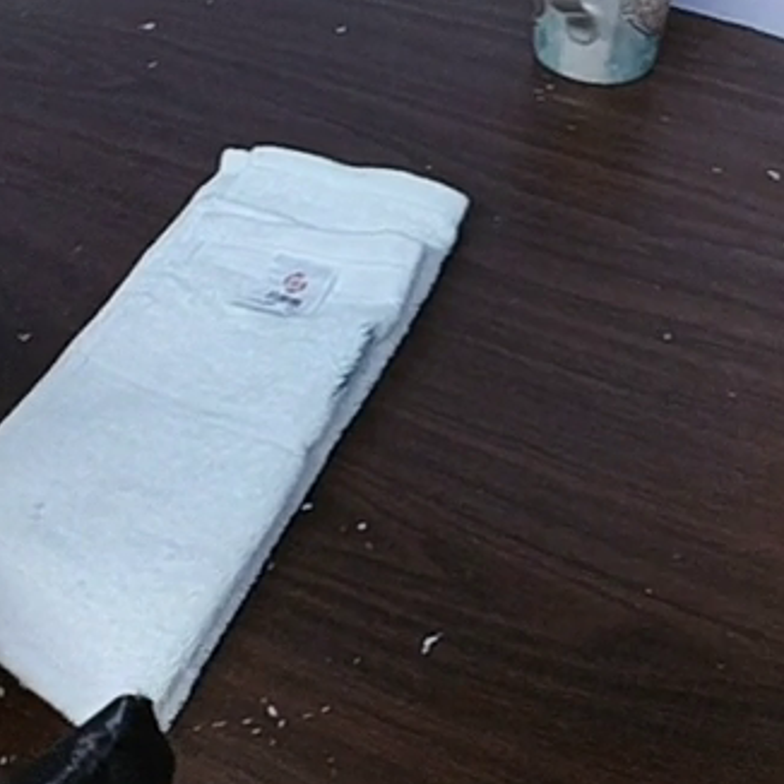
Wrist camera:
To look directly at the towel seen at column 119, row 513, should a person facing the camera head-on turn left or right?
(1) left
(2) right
2
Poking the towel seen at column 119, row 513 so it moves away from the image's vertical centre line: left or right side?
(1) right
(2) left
1
